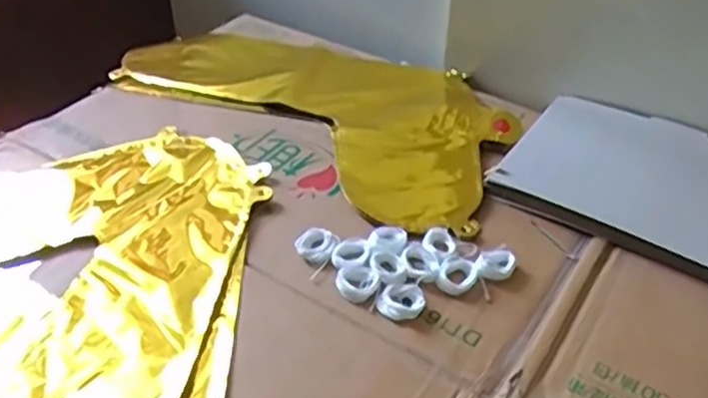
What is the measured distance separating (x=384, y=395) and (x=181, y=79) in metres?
0.446

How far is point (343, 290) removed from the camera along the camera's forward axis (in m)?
0.472

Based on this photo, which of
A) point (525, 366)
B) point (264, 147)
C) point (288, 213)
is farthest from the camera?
point (264, 147)

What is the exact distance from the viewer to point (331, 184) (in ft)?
1.894

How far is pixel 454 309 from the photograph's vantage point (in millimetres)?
466

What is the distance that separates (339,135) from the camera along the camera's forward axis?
2.057ft

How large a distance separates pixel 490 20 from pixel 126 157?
1.224 feet

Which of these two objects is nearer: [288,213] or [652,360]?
[652,360]

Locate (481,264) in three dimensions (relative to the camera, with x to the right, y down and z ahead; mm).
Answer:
(90, 47, 489)

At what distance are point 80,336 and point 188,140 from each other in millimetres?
232

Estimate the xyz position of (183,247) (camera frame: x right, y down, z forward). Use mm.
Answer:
(-122, 35, 494)

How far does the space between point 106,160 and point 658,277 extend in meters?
0.449

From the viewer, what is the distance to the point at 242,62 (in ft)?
2.405

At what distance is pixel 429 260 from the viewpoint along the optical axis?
1.617ft

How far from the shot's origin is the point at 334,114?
653 mm

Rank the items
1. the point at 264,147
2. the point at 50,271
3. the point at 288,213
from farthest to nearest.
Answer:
the point at 264,147 → the point at 288,213 → the point at 50,271

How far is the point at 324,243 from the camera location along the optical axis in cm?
50.4

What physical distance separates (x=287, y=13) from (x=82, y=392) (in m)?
1.011

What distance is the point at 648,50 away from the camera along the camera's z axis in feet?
2.300

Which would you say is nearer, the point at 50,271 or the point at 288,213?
the point at 50,271

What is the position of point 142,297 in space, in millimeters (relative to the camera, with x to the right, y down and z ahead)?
(-142, 66, 462)

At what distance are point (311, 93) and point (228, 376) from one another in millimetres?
329

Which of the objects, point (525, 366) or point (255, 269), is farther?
point (255, 269)
